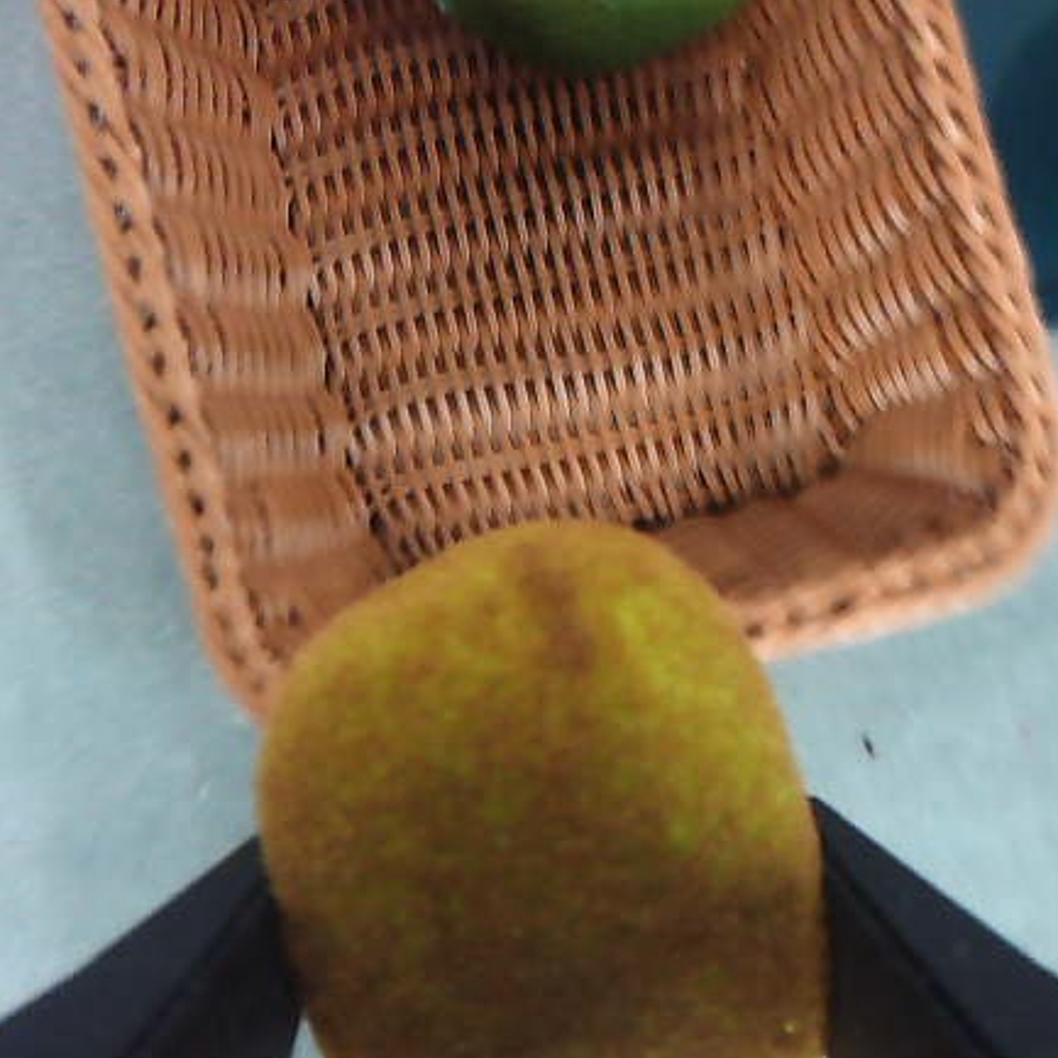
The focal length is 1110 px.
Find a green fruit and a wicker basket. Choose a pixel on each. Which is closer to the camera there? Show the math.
Green fruit: pixel (582, 28), depth ≈ 26.5 cm
Wicker basket: pixel (441, 291), depth ≈ 29.9 cm
Depths: 26.5 < 29.9
Closer: green fruit
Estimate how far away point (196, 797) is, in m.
0.305
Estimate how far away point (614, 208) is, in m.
0.300
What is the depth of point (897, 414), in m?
0.277
